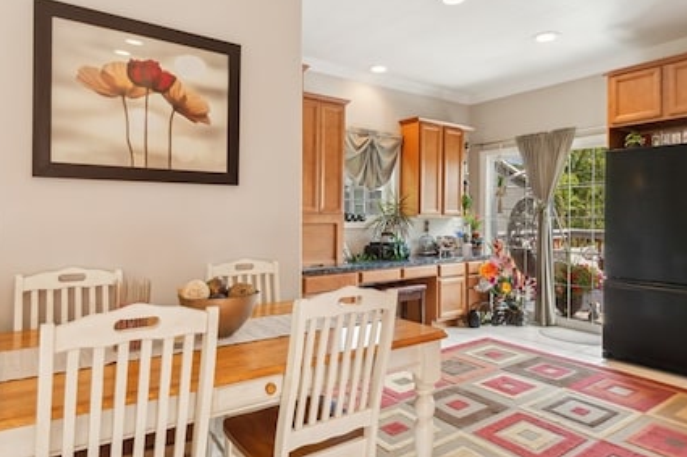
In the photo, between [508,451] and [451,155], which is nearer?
[508,451]

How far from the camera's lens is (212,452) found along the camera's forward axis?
8.82 ft

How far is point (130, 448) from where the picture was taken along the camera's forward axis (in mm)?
1604

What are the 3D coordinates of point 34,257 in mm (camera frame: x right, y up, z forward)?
(-1291, -121, 2145)

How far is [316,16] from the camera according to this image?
12.7 ft

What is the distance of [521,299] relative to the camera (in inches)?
211

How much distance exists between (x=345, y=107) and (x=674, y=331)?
346 cm

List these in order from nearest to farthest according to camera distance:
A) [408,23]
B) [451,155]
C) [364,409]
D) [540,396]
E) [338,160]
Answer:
1. [364,409]
2. [540,396]
3. [408,23]
4. [338,160]
5. [451,155]

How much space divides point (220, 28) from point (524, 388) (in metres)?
3.05

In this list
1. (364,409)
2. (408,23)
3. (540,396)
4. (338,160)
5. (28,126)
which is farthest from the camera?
(338,160)

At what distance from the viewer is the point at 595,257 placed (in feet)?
16.4

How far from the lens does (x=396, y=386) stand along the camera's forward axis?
138 inches

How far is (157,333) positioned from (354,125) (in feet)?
14.0

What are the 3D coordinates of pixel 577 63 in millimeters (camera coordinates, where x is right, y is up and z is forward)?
(2457, 1724, 4817)

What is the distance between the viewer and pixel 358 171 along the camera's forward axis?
5220 mm

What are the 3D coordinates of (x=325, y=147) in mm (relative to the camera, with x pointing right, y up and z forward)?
(-153, 766, 4562)

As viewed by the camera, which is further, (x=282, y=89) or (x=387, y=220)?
(x=387, y=220)

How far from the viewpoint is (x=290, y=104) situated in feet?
9.11

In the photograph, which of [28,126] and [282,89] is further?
[282,89]

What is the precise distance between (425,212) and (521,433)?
9.89 feet

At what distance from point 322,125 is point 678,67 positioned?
302cm

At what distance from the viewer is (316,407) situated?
63.5 inches

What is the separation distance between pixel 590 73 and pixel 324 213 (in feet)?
10.4
